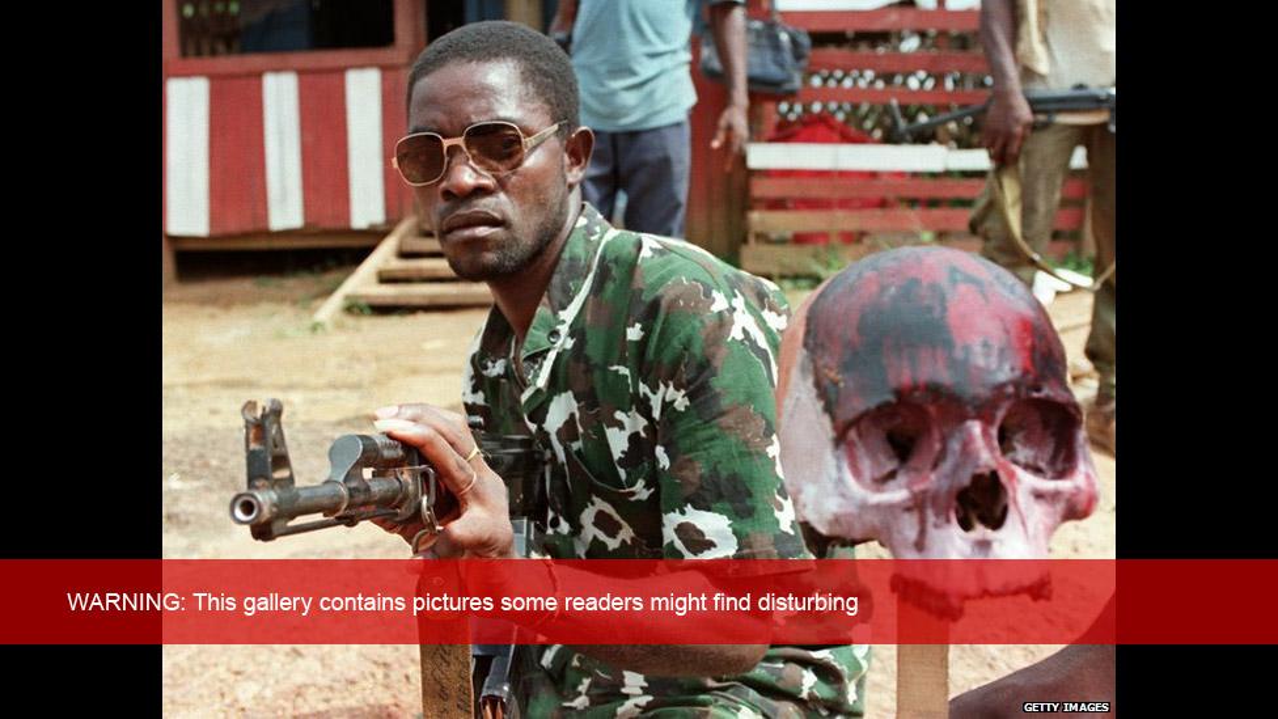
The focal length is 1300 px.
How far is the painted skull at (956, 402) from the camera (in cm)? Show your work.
Edges: (777, 411), (1084, 413)
True size ~ 24.5 cm
Size in pixels = sqrt((1084 - 777)**2 + (413 - 411)**2) = 307 px
Depth = focal length * true size / size in pixels = 1300 * 24.5 / 307 = 103.7 cm
